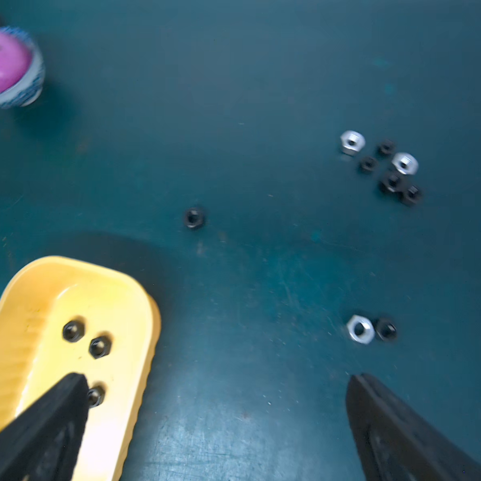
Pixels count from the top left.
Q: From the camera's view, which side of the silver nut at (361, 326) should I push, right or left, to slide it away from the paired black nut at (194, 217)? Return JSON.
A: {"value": "left"}
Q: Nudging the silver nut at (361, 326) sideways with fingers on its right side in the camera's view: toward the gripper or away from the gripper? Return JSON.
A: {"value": "toward the gripper"}
